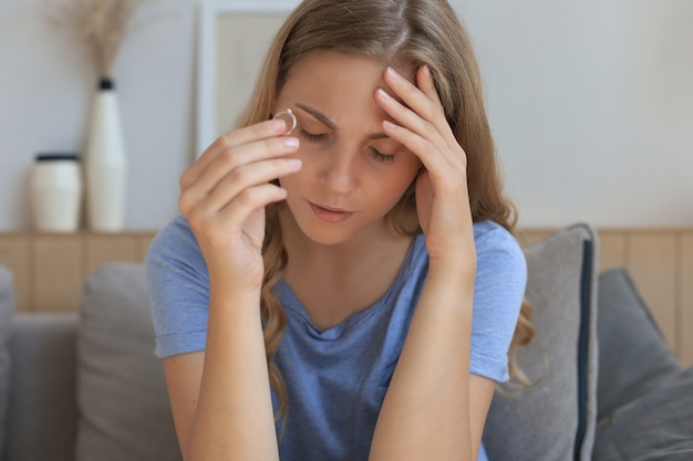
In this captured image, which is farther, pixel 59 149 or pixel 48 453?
pixel 59 149

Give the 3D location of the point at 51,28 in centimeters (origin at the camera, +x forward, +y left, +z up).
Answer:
(306, 95, 65)

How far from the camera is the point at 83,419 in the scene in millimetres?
2051

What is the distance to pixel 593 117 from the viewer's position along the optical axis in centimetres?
298

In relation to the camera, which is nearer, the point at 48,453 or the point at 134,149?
the point at 48,453

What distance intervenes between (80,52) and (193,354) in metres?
1.98

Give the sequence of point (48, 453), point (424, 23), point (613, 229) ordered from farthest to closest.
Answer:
point (613, 229)
point (48, 453)
point (424, 23)

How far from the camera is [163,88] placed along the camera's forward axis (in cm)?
307

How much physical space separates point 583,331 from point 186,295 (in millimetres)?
812

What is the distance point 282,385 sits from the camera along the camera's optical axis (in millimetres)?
1456

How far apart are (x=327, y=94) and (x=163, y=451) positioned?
1.05 meters

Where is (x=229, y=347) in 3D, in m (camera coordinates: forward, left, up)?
(1.19, 0.15, -0.15)

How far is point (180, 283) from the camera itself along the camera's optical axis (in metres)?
1.39

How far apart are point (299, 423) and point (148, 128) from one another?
5.96ft

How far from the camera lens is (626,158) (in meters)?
2.97

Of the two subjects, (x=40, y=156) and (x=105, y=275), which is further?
(x=40, y=156)

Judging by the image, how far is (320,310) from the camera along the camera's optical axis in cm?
150

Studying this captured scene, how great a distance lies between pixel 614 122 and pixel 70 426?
1.87 meters

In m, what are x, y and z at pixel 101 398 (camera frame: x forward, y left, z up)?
(2.02, 0.52, -0.36)

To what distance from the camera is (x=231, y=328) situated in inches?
46.8

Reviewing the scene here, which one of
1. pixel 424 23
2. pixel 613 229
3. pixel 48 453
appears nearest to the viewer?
pixel 424 23

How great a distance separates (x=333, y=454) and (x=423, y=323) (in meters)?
0.31

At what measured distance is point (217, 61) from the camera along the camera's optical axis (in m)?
3.05
